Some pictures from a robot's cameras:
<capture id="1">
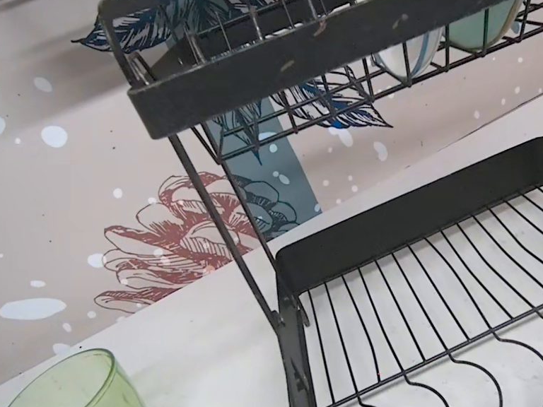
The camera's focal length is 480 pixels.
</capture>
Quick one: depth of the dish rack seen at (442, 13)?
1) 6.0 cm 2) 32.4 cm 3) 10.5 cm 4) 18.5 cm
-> 4
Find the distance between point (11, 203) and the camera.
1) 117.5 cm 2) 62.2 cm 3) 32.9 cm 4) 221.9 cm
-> 2
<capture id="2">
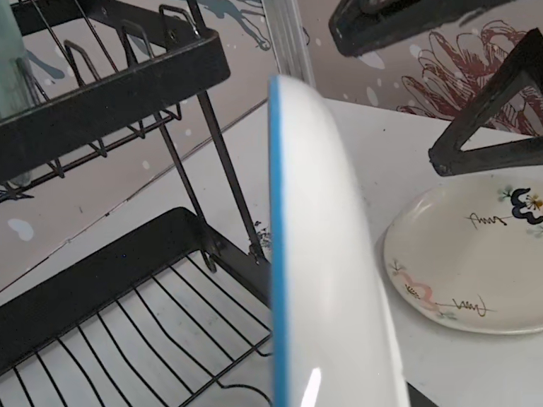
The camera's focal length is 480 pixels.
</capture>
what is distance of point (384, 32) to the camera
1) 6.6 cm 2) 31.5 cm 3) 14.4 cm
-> 3
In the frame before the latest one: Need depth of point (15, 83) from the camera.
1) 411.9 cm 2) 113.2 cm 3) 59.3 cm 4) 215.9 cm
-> 3
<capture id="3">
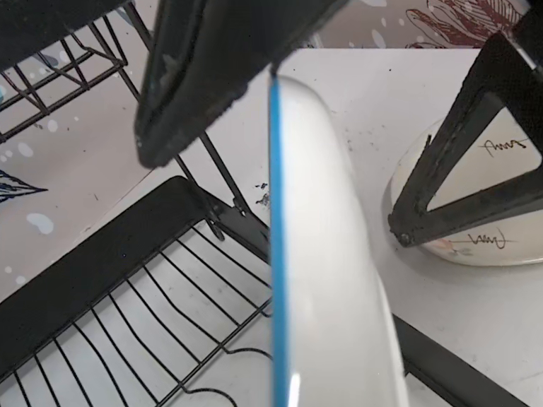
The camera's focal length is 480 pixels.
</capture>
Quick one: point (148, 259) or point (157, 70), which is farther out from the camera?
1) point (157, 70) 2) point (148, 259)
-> 2
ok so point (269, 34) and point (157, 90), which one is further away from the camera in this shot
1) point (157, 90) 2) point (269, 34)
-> 1
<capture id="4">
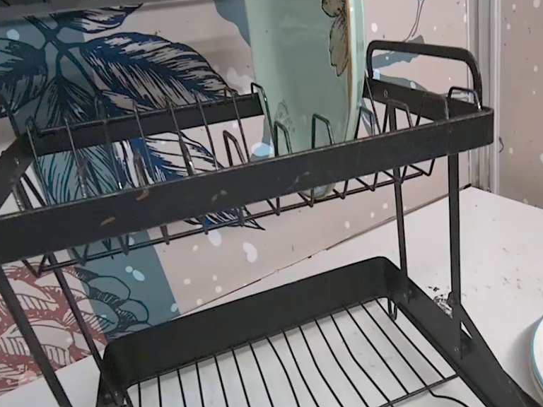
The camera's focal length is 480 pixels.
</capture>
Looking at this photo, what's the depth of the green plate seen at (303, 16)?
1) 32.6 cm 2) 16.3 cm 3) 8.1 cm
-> 1
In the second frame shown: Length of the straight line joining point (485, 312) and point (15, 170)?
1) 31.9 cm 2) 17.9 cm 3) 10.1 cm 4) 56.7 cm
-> 1
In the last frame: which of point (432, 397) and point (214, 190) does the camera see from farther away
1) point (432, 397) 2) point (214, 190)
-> 1
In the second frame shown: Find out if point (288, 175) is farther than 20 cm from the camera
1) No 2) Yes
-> 1
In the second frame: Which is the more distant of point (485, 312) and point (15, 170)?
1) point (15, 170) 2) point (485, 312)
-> 2
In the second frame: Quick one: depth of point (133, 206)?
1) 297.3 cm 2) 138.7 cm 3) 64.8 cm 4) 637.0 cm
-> 3
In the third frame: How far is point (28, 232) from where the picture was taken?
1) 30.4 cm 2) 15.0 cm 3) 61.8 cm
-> 3
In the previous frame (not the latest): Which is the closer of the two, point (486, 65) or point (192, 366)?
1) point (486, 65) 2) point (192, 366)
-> 1
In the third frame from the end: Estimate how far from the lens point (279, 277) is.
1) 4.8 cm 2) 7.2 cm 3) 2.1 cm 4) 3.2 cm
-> 2
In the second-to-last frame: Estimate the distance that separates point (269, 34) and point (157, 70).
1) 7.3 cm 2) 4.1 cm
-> 2
